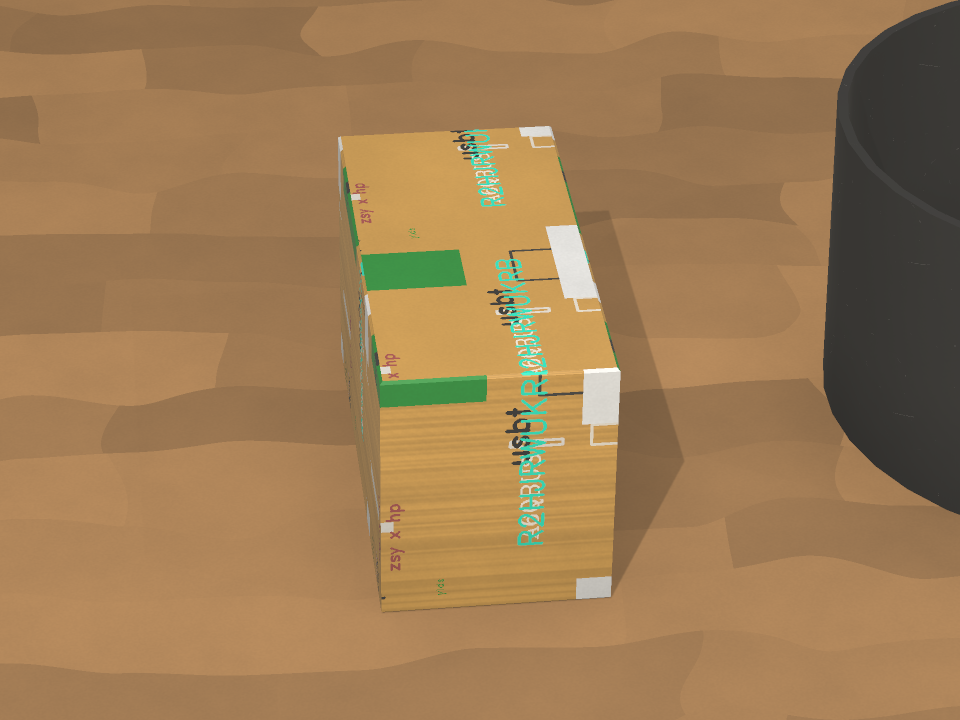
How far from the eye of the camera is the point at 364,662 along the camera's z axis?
852 mm

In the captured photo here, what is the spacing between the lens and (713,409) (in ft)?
3.134

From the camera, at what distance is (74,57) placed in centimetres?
113.8

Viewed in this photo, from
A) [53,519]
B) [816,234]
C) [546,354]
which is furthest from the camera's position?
[816,234]

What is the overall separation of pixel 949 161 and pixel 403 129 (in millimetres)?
201

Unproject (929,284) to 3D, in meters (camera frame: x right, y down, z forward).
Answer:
(0.126, -0.021, 0.880)

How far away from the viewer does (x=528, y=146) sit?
3.058 feet

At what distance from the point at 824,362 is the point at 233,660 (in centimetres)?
22.2

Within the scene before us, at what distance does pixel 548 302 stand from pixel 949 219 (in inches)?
4.46

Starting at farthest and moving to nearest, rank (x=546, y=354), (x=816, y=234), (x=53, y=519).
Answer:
1. (x=816, y=234)
2. (x=53, y=519)
3. (x=546, y=354)

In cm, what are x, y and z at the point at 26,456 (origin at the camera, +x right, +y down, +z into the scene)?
(-13.4, 2.9, 93.0)

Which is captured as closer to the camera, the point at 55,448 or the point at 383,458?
the point at 383,458

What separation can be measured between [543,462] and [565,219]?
8.4 centimetres

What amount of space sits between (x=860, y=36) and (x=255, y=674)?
42.3 cm

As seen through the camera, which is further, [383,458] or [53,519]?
[53,519]

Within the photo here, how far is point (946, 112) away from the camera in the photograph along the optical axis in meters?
0.992

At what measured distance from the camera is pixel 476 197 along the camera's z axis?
907 mm

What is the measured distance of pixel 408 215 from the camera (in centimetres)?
89.8

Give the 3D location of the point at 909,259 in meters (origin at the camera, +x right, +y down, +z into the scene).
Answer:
(0.121, -0.028, 0.883)

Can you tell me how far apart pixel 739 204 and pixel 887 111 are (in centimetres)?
9.7

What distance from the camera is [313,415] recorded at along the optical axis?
0.950 meters

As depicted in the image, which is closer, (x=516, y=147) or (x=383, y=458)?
(x=383, y=458)

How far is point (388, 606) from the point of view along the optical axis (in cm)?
86.9
